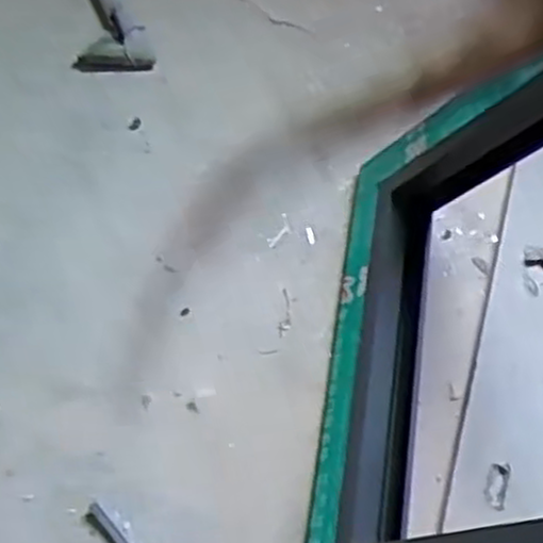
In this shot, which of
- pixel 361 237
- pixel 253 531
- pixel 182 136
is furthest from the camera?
pixel 182 136

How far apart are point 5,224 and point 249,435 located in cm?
34.5

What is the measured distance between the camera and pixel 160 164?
95.2 centimetres

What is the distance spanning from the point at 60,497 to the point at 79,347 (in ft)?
0.47

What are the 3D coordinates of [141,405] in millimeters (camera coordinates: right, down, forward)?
(-122, 126, 808)

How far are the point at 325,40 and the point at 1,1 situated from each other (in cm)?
40.6

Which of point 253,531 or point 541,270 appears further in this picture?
point 541,270

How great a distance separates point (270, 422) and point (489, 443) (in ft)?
0.69

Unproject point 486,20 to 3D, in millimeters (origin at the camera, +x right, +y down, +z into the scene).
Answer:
(294, -344, 1113)

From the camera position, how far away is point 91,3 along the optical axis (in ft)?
3.45

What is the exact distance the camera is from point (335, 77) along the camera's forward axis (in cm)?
105.9

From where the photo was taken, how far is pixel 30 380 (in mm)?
822

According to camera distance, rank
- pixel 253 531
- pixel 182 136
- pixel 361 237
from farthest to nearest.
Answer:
pixel 182 136
pixel 361 237
pixel 253 531

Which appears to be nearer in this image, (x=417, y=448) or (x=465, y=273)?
(x=417, y=448)

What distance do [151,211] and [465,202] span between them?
0.34 m

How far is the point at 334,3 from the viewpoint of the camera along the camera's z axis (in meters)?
1.09

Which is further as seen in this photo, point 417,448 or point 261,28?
point 261,28

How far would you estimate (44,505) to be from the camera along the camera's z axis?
76.8 cm

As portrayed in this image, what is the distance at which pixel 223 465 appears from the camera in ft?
2.56

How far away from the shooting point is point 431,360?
2.714 feet

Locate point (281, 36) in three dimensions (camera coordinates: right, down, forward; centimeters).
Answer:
(1.3, -30.0, 105.6)

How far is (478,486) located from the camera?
777mm

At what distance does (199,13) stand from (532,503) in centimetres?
69.7
